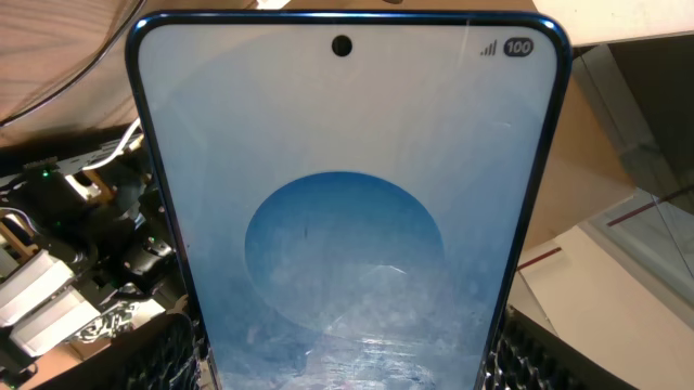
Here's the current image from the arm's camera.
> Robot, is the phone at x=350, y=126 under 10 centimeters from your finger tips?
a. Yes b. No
a
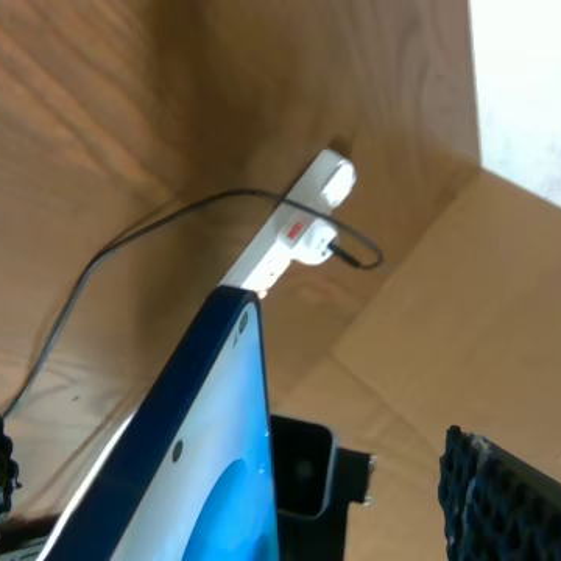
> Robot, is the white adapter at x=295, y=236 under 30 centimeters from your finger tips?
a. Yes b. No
b
